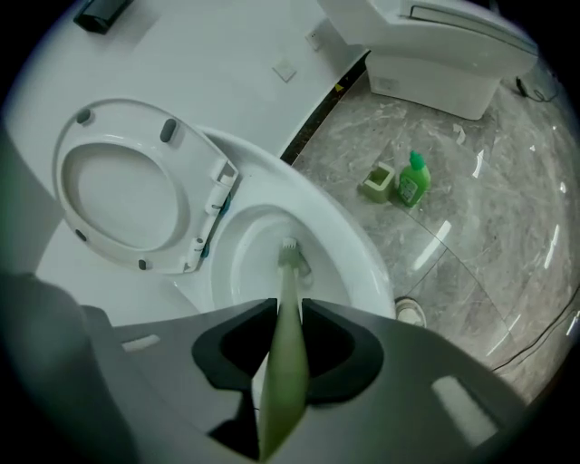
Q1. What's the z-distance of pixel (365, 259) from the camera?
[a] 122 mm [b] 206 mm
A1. a

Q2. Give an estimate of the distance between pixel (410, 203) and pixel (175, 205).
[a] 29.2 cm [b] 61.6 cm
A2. b

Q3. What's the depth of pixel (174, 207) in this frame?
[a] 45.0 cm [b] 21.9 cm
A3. b

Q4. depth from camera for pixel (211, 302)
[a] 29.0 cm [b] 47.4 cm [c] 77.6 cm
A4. a

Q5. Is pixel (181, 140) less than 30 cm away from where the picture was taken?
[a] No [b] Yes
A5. b

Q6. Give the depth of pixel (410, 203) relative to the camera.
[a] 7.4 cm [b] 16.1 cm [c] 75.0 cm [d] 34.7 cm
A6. d

